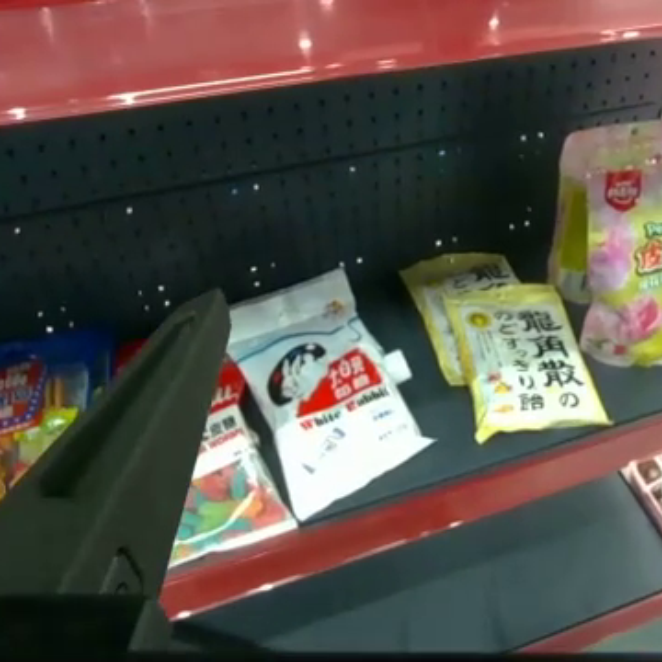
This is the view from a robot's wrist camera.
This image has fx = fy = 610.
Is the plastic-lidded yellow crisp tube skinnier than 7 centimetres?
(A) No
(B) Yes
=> A
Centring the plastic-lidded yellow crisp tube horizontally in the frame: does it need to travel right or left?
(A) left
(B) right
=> A
